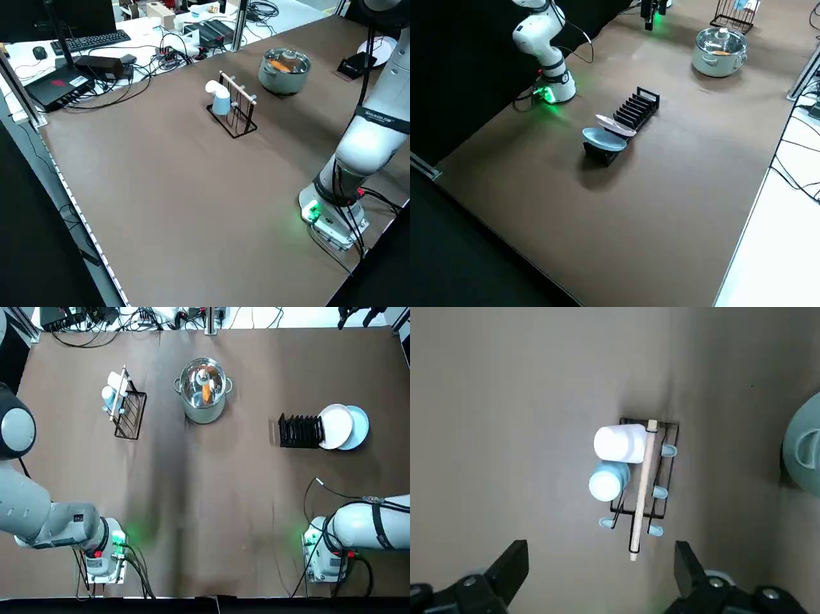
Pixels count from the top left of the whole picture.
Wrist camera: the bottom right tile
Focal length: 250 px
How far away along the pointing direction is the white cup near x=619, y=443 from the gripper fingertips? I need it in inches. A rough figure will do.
It's 11 in.

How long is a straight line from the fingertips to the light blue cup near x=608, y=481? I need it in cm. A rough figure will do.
Distance is 27 cm.

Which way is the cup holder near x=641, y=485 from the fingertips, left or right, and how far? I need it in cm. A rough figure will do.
Probably 5 cm right.

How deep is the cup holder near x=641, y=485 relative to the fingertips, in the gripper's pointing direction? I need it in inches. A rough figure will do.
Roughly 10 in.

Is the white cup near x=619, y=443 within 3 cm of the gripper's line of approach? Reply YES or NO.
NO.

